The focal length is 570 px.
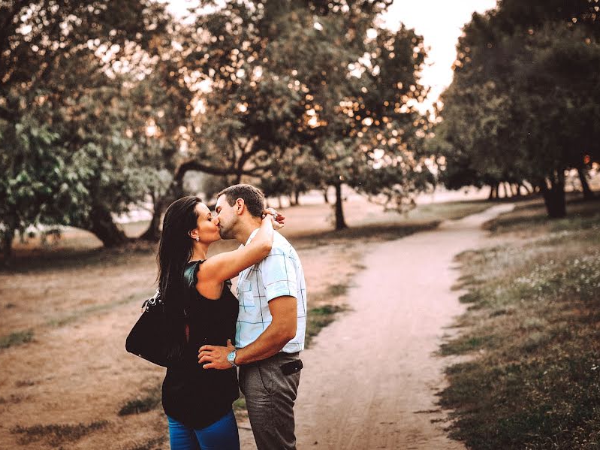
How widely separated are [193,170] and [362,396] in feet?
74.9

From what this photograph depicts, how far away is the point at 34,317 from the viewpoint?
12457mm

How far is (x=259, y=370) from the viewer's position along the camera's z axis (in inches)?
121

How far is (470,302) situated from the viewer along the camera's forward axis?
11.2 m

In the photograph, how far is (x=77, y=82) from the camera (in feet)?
63.5

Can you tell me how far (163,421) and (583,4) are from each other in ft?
66.9

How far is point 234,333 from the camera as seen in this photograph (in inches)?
124

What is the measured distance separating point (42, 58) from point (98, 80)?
6.27 ft

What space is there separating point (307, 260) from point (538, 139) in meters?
10.5

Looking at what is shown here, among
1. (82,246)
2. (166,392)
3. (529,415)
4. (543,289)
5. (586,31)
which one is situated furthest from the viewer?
(82,246)

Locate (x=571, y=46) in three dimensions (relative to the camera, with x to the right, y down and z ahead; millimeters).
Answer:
(9685, -6368, 20092)

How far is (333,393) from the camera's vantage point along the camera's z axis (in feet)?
22.0

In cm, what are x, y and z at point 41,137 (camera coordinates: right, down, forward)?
(-801, -272, 1764)

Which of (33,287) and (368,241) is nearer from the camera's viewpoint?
(33,287)

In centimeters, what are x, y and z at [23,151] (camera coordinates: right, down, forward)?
(-856, -228, 1763)

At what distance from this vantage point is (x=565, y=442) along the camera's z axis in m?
4.36

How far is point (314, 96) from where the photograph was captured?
24.1 metres

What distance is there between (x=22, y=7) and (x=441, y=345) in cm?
1818

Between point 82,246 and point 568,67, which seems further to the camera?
point 82,246

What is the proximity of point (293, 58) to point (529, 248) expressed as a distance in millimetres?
11650

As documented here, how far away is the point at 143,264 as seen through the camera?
21122 millimetres

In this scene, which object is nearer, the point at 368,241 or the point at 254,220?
the point at 254,220

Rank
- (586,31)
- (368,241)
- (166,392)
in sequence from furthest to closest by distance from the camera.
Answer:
(368,241) → (586,31) → (166,392)
